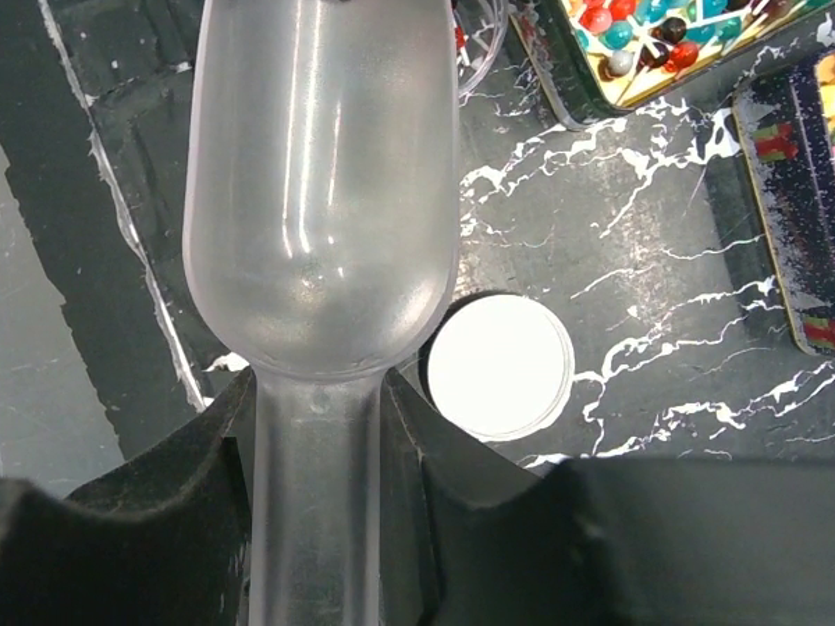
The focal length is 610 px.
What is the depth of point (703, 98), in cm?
34.3
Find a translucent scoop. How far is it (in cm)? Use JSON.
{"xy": [320, 219], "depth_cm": 12.5}
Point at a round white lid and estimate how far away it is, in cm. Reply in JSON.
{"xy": [501, 354], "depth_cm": 35.1}
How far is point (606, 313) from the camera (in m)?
0.36
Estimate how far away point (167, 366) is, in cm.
35.0
